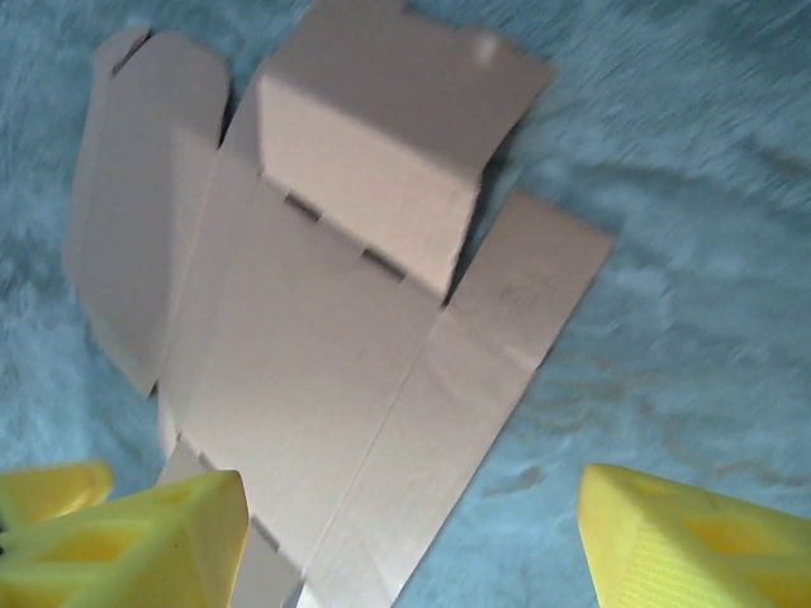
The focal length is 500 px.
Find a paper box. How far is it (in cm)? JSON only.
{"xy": [260, 272], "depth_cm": 23.2}
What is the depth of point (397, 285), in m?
0.182
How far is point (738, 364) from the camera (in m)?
0.119
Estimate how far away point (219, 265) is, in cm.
25.2
